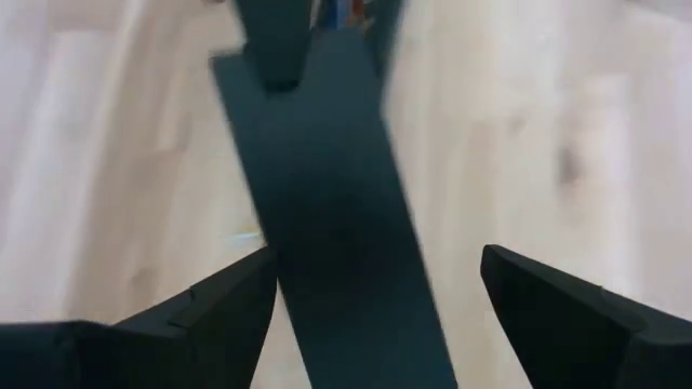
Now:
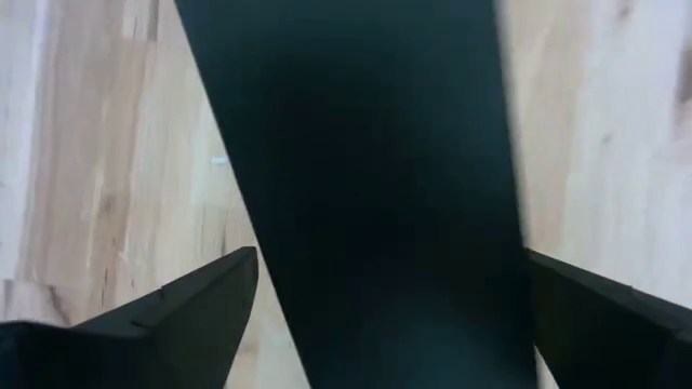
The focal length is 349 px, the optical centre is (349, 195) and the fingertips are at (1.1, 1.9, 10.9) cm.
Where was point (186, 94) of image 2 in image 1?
[209, 188]
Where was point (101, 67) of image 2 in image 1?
[143, 171]
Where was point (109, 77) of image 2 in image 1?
[149, 178]
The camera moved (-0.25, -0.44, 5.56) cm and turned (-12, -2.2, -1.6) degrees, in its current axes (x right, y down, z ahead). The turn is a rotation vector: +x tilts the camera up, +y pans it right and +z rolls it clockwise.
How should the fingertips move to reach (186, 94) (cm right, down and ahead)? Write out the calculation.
Match in image 1: (209, 188)
Lens distortion: small
With the camera's turn undone = (209, 188) rotated by (12, 2.2, 1.6) degrees = (222, 110)
Parallax in x = 222 - 186 = 36 px
Pixels from centre = 222 - 349 = -127 px
Depth = (focal length * move right - pixels from centre * move ahead) / parallax = (349 * (-0.25) - (-127) * 5.56) / 36 = (-87.25 - (-706.12)) / 36 = 618.87 / 36 = 17.2 cm
Right of the camera = (x - centre x) * depth / focal length = (186 - 349) * 17.2 / 349 = -8.0 cm
Down from the camera = (y - centre y) * depth / focal length = (94 - 195) * 17.2 / 349 = -5.0 cm
From the fingertips = (right, down, depth) - fingertips = (-8.0, -5.0, 17.2) - (1.1, 1.9, 10.9) = (-9.1, -6.9, 6.3) cm
If I closed now, would that point be between the fingertips? no
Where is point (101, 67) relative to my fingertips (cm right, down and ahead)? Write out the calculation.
Match in image 1: (143, 171)
Lens distortion: small
With the camera's turn undone = (143, 171) rotated by (12, 2.2, 1.6) degrees = (155, 91)
Parallax in x = 155 - 101 = 54 px
Pixels from centre = 155 - 349 = -194 px
Depth = (focal length * move right - pixels from centre * move ahead) / parallax = (349 * (-0.25) - (-194) * 5.56) / 54 = (-87.25 - (-1078.64)) / 54 = 991.39 / 54 = 18.4 cm
Right of the camera: about -13.3 cm
Down from the camera: about -6.8 cm
From the fingertips = (right, down, depth) - fingertips = (-13.3, -6.8, 18.4) - (1.1, 1.9, 10.9) = (-14.4, -8.7, 7.5) cm
If I closed now, would that point be between the fingertips? no
